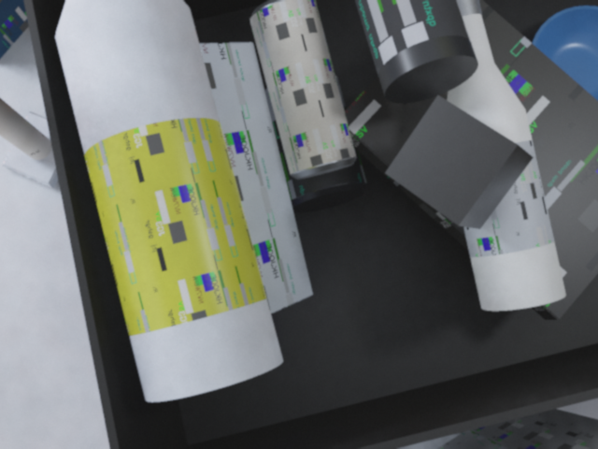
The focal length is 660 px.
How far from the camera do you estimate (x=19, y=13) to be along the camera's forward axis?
0.623 meters

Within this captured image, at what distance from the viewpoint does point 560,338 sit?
0.602 m

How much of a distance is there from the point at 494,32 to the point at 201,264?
0.337m

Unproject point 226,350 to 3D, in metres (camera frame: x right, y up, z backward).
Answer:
(-0.041, -0.071, -0.373)

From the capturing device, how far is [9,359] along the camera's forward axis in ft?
1.945

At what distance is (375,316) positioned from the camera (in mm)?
603

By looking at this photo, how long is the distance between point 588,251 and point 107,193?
377mm

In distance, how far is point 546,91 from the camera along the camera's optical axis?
555mm

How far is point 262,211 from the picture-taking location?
0.498 metres

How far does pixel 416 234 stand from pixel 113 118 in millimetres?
327

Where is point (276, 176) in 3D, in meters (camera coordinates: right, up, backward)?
(-0.018, 0.037, -0.513)

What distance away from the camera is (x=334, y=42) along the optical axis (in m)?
0.648

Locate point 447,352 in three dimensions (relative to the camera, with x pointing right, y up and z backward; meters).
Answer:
(0.132, -0.114, -0.598)

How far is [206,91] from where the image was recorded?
1.345ft

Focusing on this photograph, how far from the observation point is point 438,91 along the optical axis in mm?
490

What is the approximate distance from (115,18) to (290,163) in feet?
0.587
